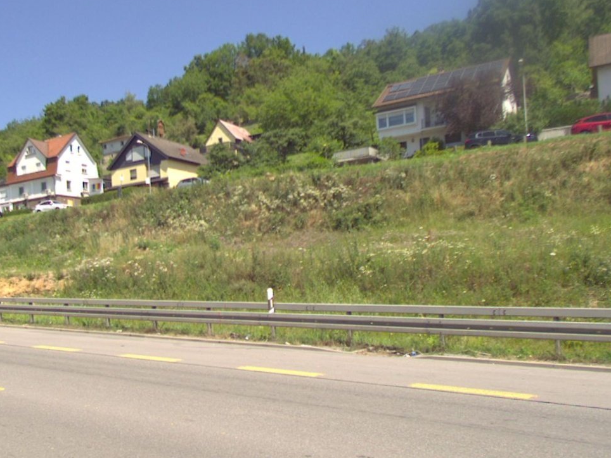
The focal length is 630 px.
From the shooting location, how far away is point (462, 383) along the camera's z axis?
30.5ft

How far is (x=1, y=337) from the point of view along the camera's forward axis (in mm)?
16598

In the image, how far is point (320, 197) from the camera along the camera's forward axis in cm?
3971

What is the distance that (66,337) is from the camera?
54.5ft

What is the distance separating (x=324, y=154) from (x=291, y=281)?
47.4 m

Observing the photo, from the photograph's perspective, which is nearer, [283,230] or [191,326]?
[191,326]

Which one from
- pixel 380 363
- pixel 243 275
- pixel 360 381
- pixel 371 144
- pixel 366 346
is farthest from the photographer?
pixel 371 144

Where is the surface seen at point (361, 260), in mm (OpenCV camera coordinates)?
(1590, 932, 19349)

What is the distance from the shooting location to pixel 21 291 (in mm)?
29237

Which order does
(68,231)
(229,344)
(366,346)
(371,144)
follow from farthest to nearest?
(371,144), (68,231), (229,344), (366,346)

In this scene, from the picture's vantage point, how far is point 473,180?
37.4 meters

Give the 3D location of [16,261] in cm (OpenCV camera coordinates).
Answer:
(-2112, 221, 4360)

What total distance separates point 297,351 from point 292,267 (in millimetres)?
7564

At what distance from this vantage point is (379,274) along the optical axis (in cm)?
1867

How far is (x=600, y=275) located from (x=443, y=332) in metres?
5.54

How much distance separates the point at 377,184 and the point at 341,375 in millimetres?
30735

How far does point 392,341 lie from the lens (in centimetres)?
1446

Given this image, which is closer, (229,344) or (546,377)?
(546,377)

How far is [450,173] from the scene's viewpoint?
3891cm

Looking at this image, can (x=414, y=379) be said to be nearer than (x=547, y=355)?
Yes

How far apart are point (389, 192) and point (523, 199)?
7115mm

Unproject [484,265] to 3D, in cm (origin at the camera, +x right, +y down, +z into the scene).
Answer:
(453, 95, 1746)

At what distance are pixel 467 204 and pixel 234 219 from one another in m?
13.8
